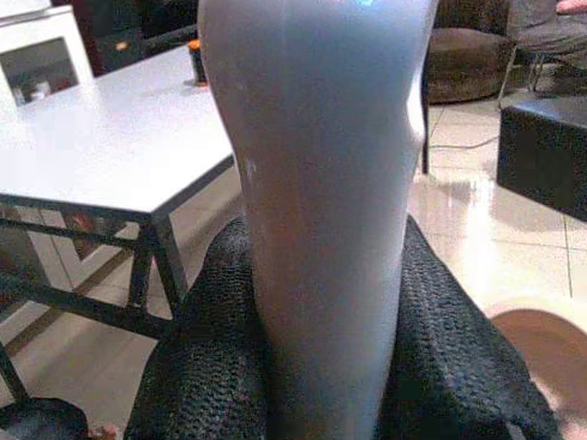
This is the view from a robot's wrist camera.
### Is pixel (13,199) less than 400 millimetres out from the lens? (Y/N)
N

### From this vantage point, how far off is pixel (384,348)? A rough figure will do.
roughly 63 millimetres

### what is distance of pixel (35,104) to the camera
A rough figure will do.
roughly 1052 millimetres

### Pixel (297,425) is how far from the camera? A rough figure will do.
roughly 67 millimetres

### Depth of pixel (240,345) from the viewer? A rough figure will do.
roughly 62 millimetres

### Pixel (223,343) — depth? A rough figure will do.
roughly 61 millimetres

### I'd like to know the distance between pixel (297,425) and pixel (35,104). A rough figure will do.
roughly 1175 millimetres

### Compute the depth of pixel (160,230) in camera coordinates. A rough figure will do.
roughly 534 millimetres

